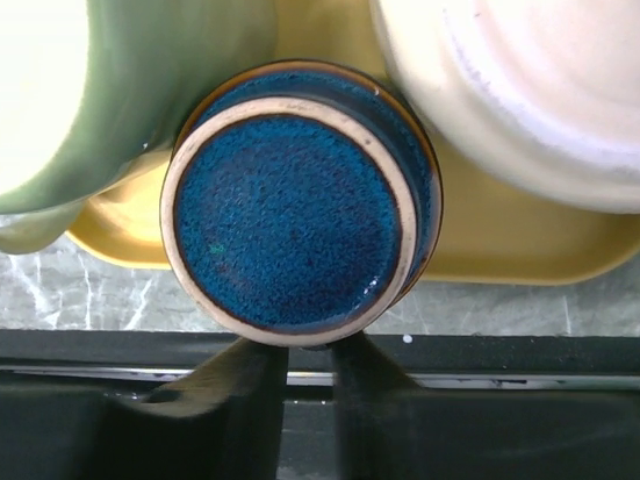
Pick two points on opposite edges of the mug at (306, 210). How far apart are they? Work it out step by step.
Real size ~ 5.7 cm
Edge pixels: (206, 97), (390, 305)
Apparent size = sqrt((390 - 206)**2 + (305 - 97)**2) = 278 px
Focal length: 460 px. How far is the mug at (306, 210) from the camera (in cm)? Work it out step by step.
Distance = focal length * real size / apparent size = 460 * 5.7 / 278 = 9.4 cm
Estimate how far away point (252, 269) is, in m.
0.09
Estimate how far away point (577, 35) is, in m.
0.06
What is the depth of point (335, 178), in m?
0.08
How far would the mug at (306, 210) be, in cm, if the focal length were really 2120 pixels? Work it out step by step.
Distance = focal length * real size / apparent size = 2120 * 5.7 / 278 = 43.5 cm
